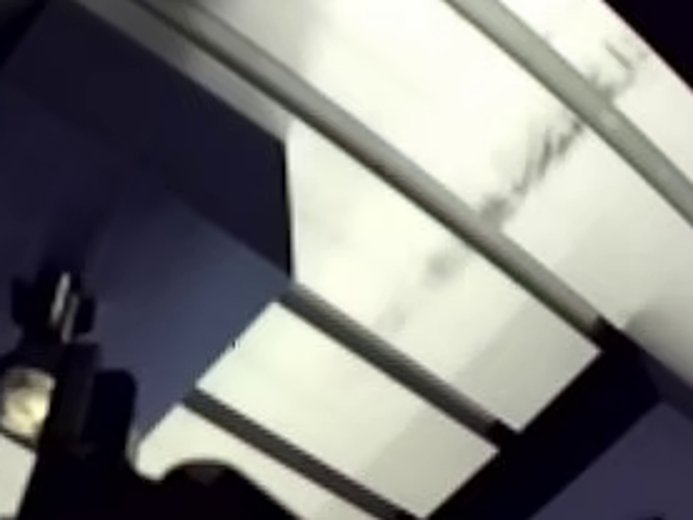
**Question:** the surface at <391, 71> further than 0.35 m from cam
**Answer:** No

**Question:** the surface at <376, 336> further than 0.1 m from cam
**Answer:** Yes

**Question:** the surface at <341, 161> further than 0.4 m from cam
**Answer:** No

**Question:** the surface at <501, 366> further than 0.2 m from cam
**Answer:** Yes

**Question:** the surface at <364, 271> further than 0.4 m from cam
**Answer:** No

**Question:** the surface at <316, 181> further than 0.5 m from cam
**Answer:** No

